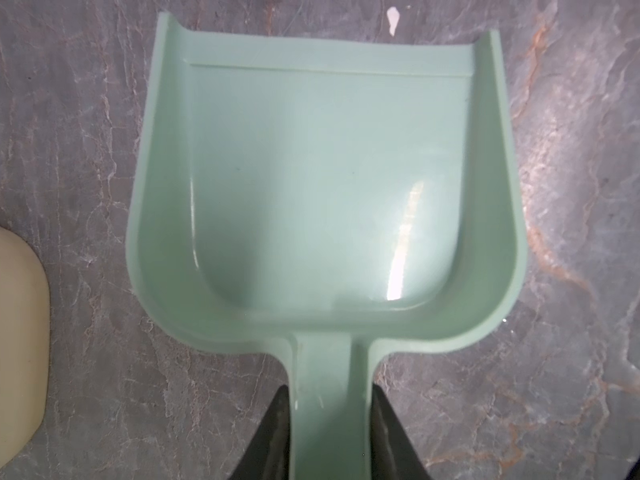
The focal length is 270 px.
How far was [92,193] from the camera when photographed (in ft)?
0.602

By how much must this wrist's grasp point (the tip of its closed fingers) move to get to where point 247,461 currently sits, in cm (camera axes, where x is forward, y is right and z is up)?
(-3.1, -2.0, 0.4)

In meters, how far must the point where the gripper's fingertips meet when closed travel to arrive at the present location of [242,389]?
0.108

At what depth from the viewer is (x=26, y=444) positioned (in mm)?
215

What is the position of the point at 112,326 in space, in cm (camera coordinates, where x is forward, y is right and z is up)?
(19.5, -14.7, -5.8)

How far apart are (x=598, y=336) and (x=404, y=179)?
123 mm

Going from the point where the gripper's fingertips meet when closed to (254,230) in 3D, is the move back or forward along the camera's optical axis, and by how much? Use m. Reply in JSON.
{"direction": "forward", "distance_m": 0.029}

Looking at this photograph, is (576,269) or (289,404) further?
(576,269)

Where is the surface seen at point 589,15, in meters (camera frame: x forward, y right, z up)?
(0.113, 0.118, 0.091)

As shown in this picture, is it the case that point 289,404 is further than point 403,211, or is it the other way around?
point 403,211

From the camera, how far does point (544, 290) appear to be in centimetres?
13.0

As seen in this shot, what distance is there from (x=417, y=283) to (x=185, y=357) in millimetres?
161

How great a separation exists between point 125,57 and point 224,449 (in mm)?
244

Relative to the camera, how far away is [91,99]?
174 mm

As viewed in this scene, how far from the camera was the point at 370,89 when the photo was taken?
124 millimetres

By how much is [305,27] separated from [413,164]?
89mm

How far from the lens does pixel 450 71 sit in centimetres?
12.3

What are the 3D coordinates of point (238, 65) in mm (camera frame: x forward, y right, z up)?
(124, -37, 74)

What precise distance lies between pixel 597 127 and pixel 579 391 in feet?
0.403

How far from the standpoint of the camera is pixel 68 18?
0.559 feet

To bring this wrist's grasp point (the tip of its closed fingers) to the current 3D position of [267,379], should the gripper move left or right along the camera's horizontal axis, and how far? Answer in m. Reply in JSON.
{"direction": "left", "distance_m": 0.037}

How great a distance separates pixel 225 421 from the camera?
0.605 feet

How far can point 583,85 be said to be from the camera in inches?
4.59

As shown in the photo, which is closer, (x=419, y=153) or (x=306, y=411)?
(x=306, y=411)

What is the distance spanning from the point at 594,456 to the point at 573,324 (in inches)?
2.77
